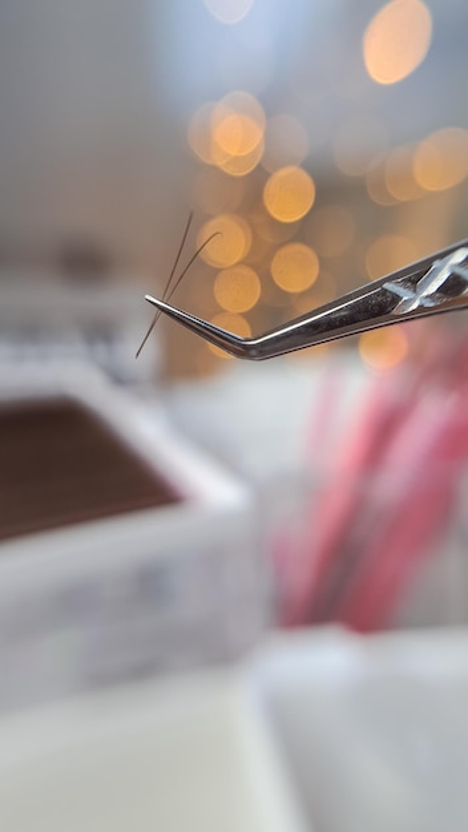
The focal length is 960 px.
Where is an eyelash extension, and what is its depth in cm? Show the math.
Position in the image: (168, 283)
Endpoints: (136, 358), (192, 211)
Span in pixels = sqrt((192 - 136)^2 + (358 - 211)^2) = 157 px
True span: about 1.2 cm
Depth = focal length * true span / span in pixels = 960 * 1.2 / 157 = 7.3 cm
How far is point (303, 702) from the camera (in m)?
0.099
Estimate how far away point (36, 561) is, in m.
0.093
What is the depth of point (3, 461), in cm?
9.7
